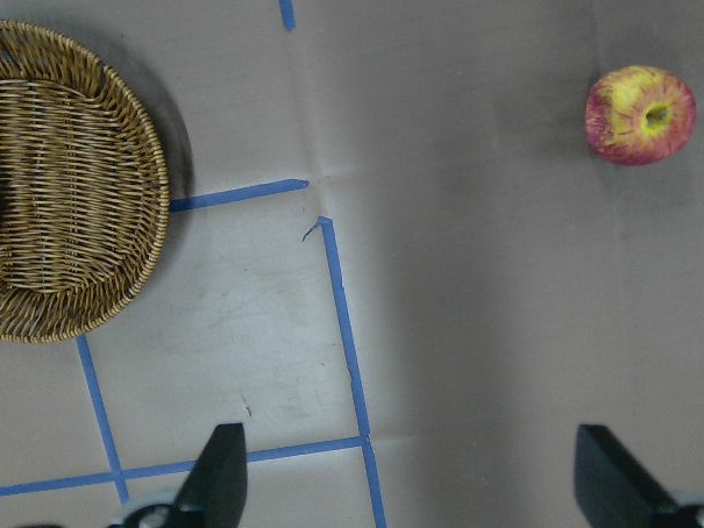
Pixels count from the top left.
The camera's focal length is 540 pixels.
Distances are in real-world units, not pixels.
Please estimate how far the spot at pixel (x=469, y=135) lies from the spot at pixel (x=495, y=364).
19.9 cm
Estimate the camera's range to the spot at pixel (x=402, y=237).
45.6 cm
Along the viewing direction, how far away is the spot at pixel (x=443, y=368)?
47.9 cm
